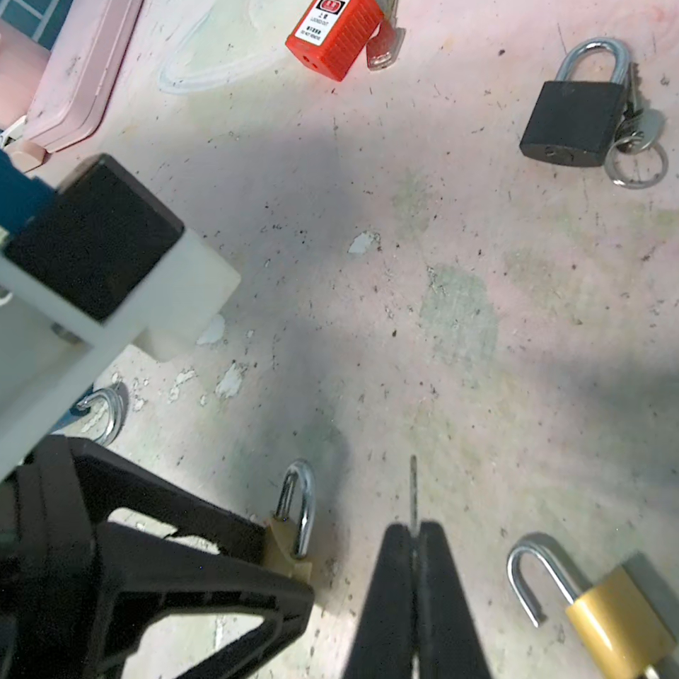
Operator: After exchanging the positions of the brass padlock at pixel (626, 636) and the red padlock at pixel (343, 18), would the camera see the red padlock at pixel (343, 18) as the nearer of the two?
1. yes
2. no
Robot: 1
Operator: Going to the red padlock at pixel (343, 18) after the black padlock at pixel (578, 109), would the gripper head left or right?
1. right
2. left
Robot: 2
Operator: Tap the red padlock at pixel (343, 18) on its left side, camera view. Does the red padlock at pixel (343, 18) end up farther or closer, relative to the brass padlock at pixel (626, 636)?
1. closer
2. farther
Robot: 1
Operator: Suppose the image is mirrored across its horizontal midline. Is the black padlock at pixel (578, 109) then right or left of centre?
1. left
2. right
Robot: 2
